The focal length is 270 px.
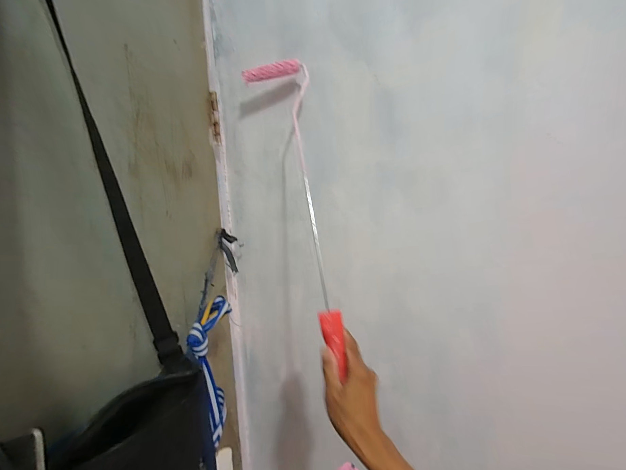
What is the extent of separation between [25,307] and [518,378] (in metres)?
0.741

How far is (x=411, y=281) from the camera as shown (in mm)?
601

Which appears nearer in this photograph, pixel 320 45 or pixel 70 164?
pixel 70 164

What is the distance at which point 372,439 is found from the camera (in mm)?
297

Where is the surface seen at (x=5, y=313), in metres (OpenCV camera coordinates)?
(-0.239, 0.061, 0.208)

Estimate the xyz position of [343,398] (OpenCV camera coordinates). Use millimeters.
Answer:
(36, 191, 315)

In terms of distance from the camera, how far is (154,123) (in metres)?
0.373

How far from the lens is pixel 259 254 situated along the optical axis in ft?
2.036

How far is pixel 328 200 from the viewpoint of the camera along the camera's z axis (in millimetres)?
582

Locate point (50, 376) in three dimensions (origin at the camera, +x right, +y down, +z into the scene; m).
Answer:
(-0.235, 0.127, 0.241)

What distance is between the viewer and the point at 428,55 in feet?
1.579

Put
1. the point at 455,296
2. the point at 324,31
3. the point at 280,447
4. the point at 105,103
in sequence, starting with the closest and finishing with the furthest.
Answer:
1. the point at 105,103
2. the point at 324,31
3. the point at 455,296
4. the point at 280,447

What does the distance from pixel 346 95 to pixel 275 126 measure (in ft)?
0.501

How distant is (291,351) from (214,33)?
2.355ft

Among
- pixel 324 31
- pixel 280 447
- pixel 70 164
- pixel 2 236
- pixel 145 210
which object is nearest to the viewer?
pixel 2 236

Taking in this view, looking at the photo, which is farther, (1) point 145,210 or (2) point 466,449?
(2) point 466,449

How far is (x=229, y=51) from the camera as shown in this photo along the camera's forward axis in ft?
1.820

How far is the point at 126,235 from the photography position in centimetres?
27.8

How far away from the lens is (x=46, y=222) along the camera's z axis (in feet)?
0.802

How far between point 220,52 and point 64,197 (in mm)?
457

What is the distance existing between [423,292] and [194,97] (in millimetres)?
601

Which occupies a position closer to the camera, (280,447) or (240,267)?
(240,267)

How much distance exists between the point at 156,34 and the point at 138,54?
0.060m
